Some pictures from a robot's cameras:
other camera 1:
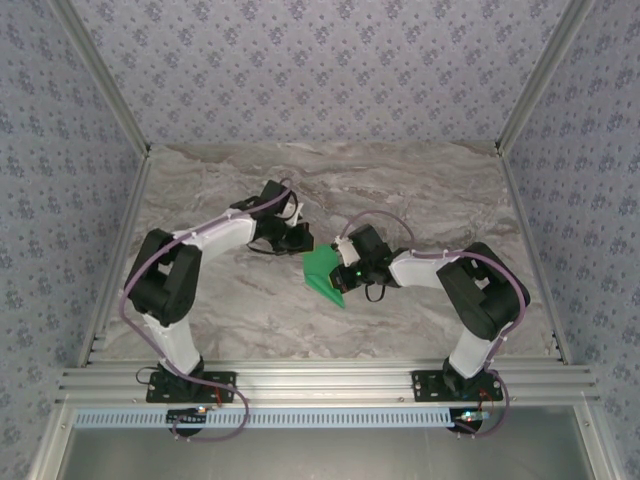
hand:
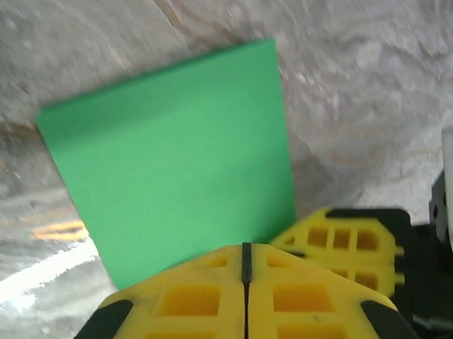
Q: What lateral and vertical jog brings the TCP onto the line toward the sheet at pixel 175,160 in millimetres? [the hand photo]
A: left by 29 and up by 0
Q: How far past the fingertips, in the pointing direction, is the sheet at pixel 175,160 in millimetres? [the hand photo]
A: 55
